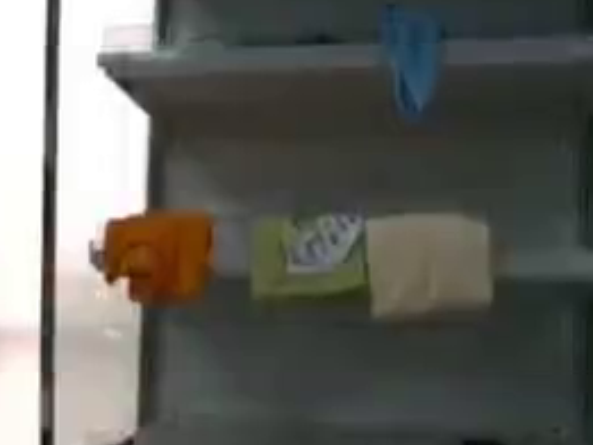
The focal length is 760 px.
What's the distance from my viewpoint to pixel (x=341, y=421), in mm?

1533 mm

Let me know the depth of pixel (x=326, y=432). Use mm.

1447 mm

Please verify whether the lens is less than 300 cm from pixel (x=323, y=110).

Yes

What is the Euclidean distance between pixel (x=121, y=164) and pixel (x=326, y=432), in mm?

837 mm

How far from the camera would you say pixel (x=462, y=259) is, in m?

1.179 m

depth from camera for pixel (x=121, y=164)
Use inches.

72.8 in

